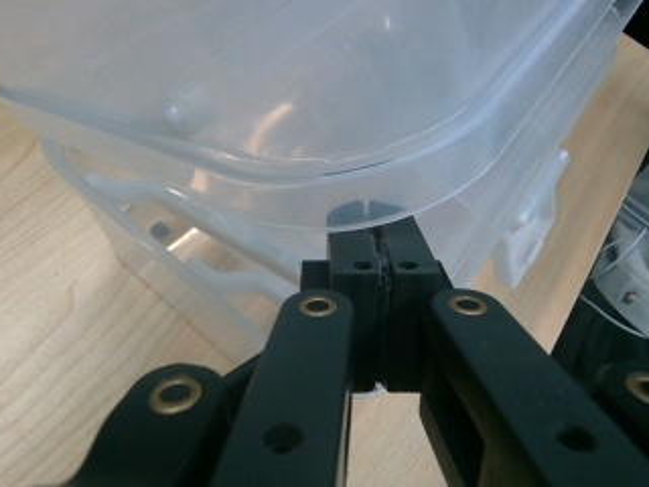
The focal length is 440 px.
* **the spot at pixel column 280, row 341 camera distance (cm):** 6.9
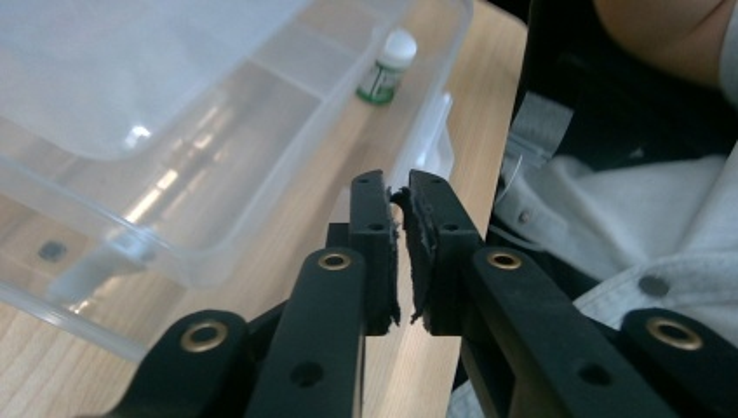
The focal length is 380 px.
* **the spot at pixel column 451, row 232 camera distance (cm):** 8.4
